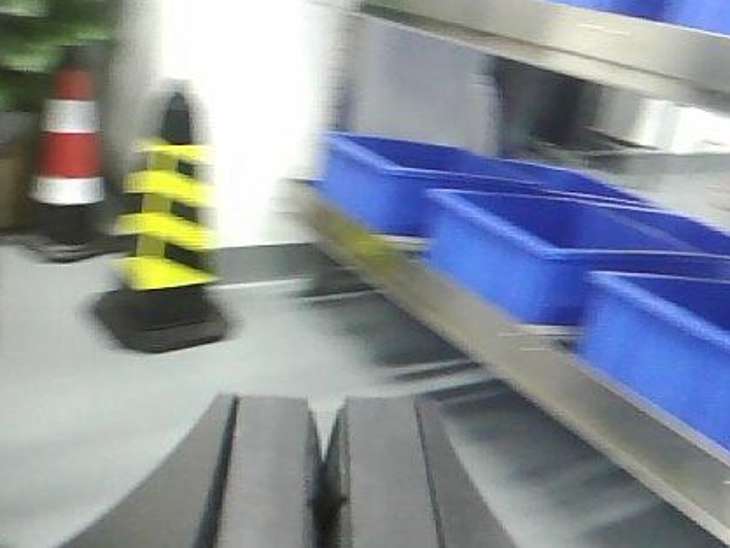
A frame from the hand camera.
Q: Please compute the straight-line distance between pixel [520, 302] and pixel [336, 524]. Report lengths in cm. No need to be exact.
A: 161 cm
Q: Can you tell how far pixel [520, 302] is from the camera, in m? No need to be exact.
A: 1.68 m
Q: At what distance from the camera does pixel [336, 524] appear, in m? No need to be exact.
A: 0.09 m
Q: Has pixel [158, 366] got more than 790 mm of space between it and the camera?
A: yes
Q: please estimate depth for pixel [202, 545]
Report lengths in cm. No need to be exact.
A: 8 cm
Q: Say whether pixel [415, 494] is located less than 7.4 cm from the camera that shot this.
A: no
